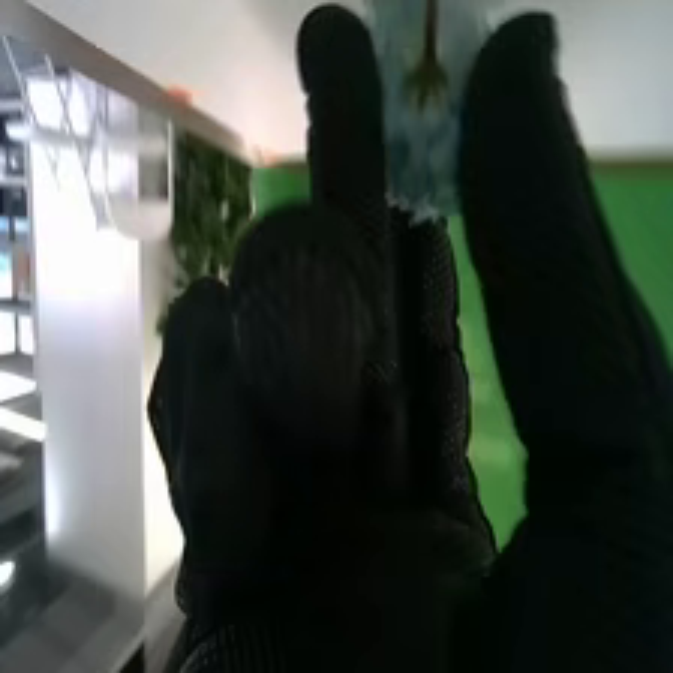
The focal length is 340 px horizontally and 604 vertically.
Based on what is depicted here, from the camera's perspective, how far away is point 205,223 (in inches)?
104.34

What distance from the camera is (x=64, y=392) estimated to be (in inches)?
105.92

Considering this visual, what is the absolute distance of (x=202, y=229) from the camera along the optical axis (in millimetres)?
2654

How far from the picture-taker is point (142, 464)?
258.8 centimetres

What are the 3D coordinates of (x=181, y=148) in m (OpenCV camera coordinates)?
(-1.242, -0.822, 2.657)

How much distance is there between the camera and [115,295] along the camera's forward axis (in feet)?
8.338

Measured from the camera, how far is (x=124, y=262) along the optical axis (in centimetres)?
250.9

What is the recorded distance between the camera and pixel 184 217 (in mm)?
2662

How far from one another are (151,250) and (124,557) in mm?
1381

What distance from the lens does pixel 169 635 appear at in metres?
2.896

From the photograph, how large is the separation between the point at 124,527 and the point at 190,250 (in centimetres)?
133.0

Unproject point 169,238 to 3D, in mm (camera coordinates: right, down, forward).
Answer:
(-1357, -429, 2699)

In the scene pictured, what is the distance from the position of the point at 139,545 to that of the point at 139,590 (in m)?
0.210

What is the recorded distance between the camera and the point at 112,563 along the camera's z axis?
268.8 centimetres

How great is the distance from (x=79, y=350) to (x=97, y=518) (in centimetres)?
76.8

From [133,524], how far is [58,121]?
5.654 feet

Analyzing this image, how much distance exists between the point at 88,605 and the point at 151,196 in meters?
1.909

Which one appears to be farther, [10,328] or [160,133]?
[10,328]

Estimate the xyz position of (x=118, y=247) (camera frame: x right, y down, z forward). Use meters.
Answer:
(-1.645, -0.362, 2.508)
